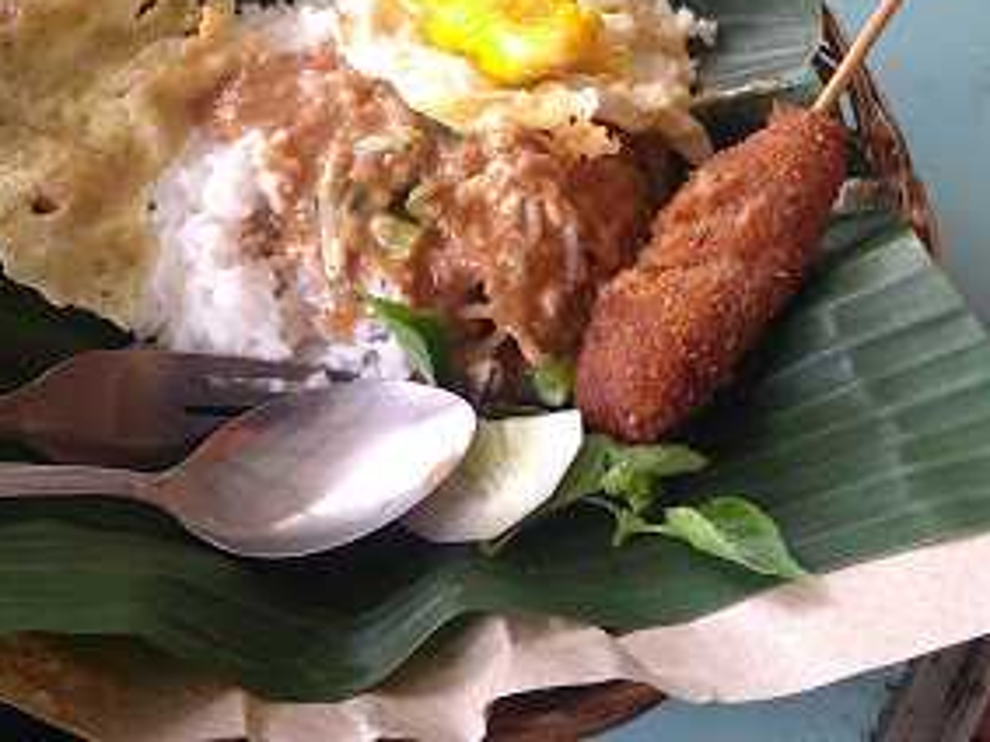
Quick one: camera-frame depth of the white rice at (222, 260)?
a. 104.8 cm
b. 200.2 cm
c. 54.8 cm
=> c. 54.8 cm
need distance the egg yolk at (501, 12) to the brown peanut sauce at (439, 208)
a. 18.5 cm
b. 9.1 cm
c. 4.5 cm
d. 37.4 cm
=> c. 4.5 cm
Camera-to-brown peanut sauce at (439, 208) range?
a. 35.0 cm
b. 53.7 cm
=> b. 53.7 cm
